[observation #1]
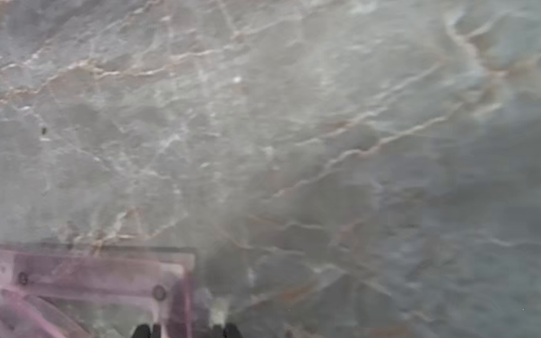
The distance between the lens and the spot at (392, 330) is 9.8 cm.
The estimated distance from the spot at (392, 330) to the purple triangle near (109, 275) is 7.7 cm.
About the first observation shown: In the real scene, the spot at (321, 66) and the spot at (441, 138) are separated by 3.1 cm, point to point.
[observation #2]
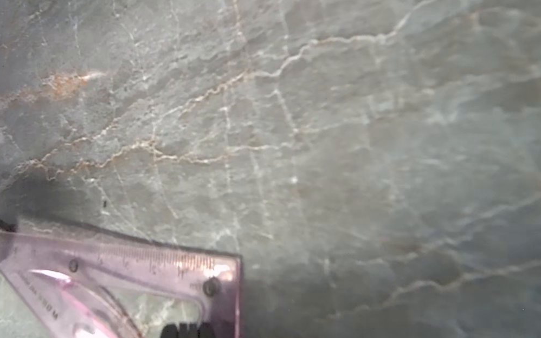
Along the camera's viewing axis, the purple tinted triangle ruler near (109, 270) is 11.6 cm out.
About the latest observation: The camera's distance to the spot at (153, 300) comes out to 10.9 cm.
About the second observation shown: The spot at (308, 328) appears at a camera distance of 9.6 cm.
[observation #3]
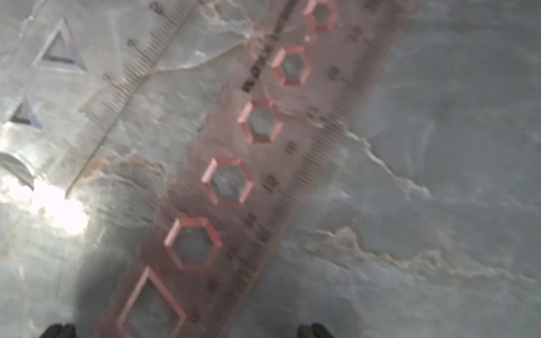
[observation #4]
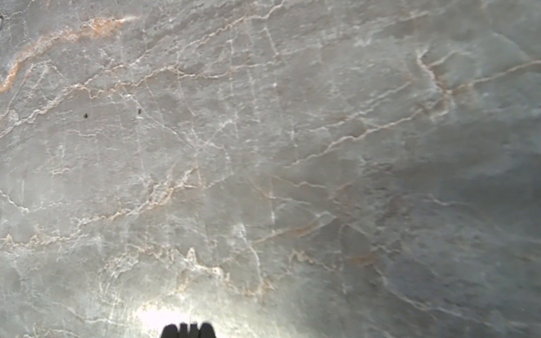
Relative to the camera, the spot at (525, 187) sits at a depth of 13.1 cm.
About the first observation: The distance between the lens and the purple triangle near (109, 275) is 10.7 cm.
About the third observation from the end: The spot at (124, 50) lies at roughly 12.4 cm from the camera.
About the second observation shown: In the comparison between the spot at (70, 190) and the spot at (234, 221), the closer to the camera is the spot at (234, 221).
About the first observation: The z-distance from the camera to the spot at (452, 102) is 9.5 cm.
